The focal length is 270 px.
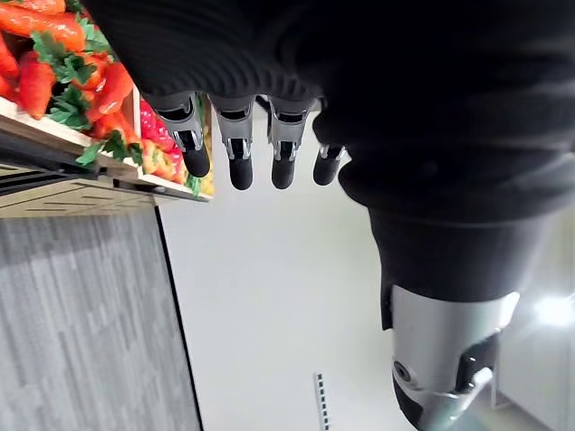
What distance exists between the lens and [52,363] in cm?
101.0

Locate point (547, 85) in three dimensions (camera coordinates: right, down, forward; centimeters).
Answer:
(4.7, -2.3, 4.8)

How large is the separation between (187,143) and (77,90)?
1.070 feet

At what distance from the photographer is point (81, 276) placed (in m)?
1.27

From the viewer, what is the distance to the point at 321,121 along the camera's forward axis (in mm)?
72

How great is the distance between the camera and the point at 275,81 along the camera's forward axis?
8.4 cm

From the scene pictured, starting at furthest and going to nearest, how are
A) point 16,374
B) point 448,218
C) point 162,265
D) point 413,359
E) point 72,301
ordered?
1. point 162,265
2. point 72,301
3. point 16,374
4. point 413,359
5. point 448,218

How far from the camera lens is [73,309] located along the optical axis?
3.871 feet

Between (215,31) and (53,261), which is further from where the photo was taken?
(53,261)

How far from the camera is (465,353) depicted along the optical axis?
0.10m

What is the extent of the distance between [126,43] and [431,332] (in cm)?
12.9

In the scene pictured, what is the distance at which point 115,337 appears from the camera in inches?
57.29

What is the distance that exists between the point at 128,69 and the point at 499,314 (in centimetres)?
14.2

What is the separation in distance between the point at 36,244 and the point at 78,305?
0.33 m

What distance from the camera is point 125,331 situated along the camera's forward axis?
1556mm

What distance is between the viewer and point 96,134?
0.39 metres

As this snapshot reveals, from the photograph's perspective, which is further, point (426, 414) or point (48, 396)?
point (48, 396)

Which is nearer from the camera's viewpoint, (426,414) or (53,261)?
(426,414)

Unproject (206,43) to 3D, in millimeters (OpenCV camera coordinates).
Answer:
(-20, -42, 69)

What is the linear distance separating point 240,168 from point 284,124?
0.06m

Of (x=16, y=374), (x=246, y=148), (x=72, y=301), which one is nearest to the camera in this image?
(x=246, y=148)

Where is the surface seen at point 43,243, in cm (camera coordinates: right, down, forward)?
(-93.7, 10.7, 107.5)

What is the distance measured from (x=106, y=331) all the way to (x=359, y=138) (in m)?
1.72
